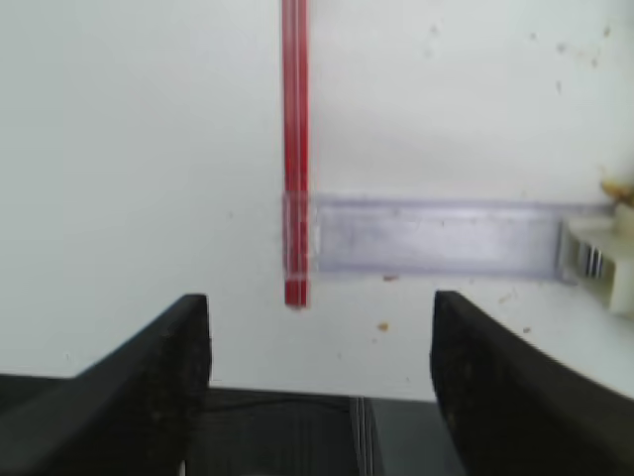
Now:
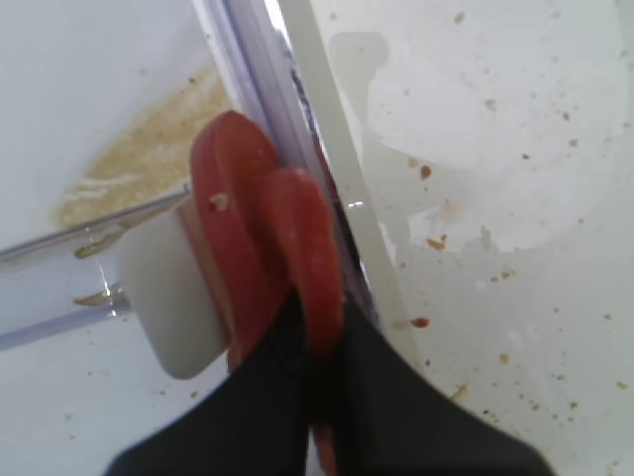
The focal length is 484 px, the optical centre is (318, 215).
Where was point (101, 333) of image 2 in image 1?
out of view
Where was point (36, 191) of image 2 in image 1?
out of view
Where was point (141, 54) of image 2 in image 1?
out of view
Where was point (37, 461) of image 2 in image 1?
[377, 79]
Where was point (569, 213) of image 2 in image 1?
out of view
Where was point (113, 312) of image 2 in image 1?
out of view
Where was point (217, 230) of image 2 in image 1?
out of view
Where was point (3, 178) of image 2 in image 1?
out of view
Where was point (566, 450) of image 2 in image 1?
out of view
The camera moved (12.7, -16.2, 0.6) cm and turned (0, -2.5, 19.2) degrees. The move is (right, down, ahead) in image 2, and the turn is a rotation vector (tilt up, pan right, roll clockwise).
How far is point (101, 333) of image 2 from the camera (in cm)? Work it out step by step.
In image 1: out of view, so can't triangulate
Estimated depth ~ 17.8 cm
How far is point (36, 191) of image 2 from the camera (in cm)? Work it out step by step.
In image 1: out of view, so can't triangulate
Estimated depth ~ 16.2 cm
